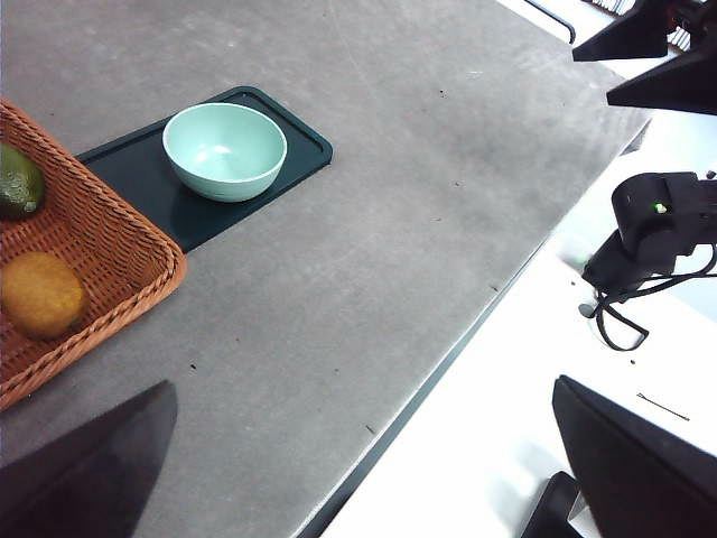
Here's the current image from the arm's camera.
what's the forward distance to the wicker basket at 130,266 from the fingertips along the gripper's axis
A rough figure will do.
approx. 31 cm
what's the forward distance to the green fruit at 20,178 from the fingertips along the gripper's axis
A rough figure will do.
approx. 33 cm
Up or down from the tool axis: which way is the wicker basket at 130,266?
down
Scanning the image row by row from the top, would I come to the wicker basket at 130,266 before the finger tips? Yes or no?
yes
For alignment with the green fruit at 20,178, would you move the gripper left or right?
left
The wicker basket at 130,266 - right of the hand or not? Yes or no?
no
